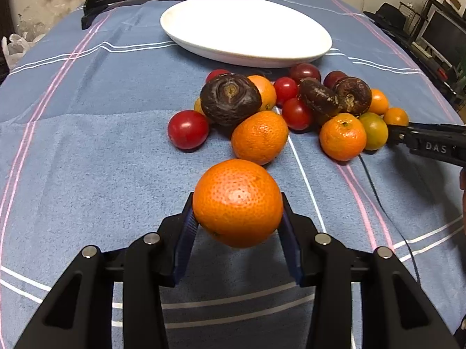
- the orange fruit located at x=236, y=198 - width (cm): 4.2
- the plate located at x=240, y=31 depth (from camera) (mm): 304
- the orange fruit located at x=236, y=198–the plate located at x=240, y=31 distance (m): 0.298
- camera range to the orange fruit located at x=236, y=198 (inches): 3.5
